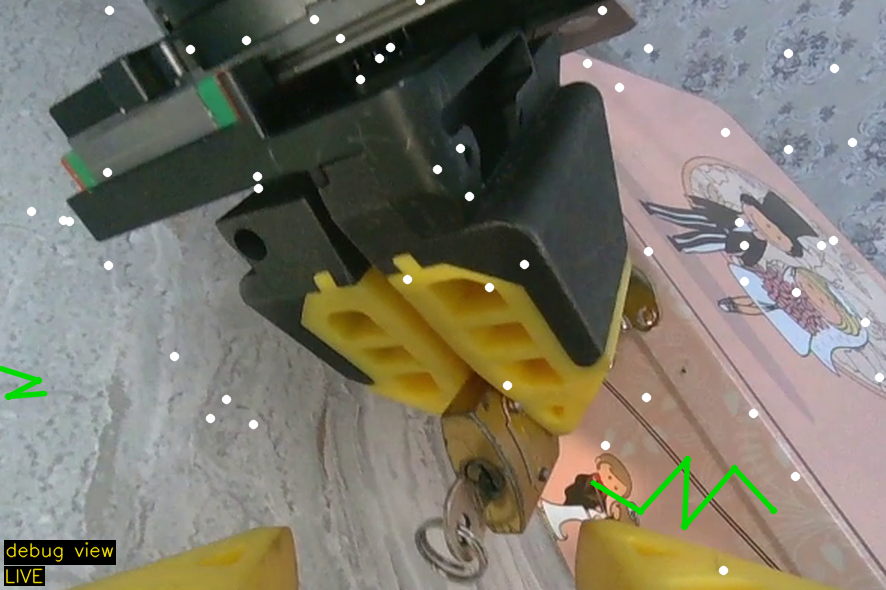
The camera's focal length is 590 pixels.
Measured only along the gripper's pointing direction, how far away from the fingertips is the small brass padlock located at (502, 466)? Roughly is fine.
2 cm
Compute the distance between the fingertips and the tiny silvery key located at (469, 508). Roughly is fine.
3 cm
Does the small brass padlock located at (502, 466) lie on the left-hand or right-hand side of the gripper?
right
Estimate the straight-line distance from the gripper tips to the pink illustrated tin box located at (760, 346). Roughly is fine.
11 cm
